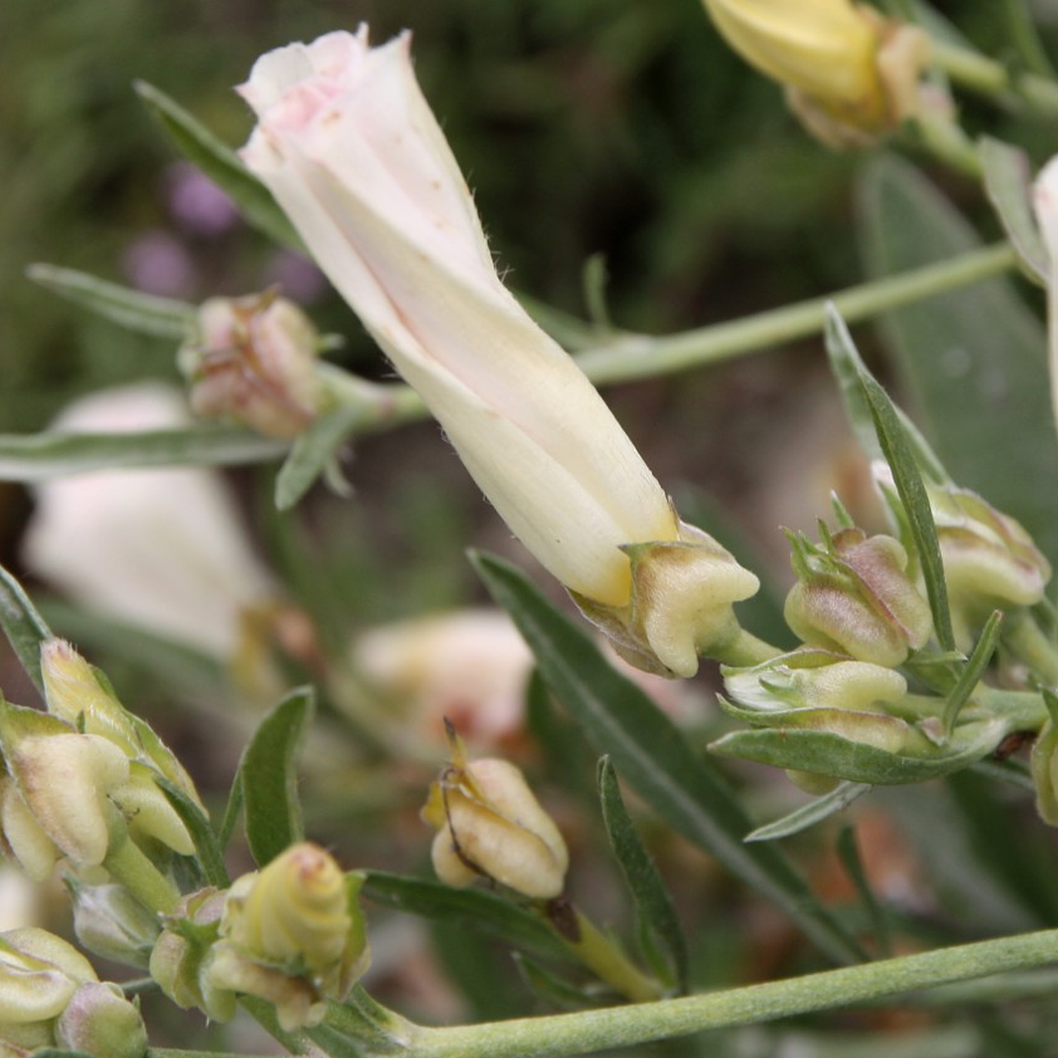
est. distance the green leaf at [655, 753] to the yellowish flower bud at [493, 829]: 19 millimeters
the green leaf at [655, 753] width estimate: 3 millimeters
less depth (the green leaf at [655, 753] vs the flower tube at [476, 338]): the flower tube
